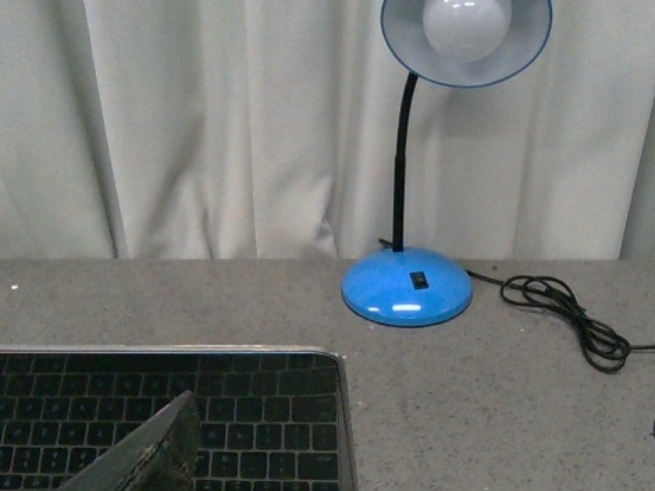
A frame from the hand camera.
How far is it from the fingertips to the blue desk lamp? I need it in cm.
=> It's 33.5 cm.
